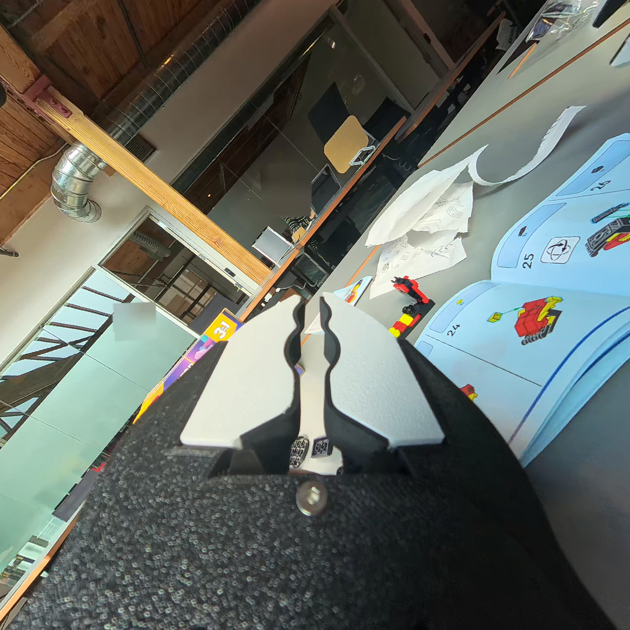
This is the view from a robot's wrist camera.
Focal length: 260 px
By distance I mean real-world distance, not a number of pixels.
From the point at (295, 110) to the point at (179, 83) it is 1.81 meters.
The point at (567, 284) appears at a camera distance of 0.15 meters.
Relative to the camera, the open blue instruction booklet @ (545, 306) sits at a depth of 0.14 meters.
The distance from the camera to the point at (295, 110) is 3.90 meters.
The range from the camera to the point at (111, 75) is 3.02 meters.
